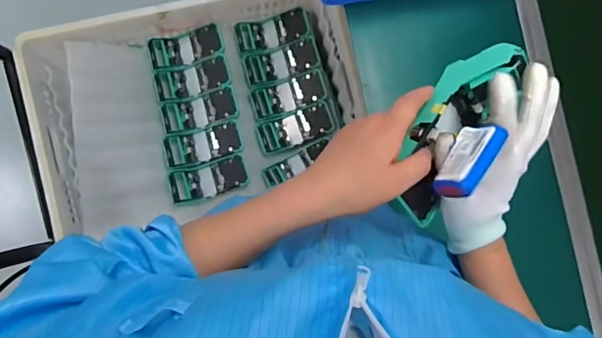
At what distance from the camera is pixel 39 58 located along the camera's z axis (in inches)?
37.75

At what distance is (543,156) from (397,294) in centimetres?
65.2

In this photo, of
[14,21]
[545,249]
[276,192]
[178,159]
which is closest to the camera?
[276,192]

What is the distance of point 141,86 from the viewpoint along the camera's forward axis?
1063 millimetres

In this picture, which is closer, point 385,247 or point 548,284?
point 385,247

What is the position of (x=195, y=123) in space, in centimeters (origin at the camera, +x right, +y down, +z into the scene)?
(-25.1, -10.9, 107.5)

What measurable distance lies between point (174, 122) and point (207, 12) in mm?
254

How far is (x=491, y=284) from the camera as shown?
0.426 meters

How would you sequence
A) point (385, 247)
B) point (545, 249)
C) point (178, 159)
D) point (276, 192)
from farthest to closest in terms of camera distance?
point (178, 159)
point (545, 249)
point (385, 247)
point (276, 192)

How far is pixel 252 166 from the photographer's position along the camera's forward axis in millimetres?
1023

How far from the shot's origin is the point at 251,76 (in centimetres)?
106.9

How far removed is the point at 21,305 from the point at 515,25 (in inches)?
33.03

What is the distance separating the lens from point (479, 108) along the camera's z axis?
428 mm

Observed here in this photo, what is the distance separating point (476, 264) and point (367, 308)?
0.224 meters

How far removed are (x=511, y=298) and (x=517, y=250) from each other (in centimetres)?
49.6

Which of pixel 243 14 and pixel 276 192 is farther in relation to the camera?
pixel 243 14

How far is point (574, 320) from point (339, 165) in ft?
2.192

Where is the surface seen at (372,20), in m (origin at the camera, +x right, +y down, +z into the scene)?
(0.124, -0.259, 0.789)

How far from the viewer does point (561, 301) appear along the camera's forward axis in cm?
81.3

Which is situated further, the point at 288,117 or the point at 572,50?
the point at 288,117

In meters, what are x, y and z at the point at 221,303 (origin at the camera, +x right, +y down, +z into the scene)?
(-0.046, 0.077, 0.261)

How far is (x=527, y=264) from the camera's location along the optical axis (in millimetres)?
856

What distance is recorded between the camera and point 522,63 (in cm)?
39.4
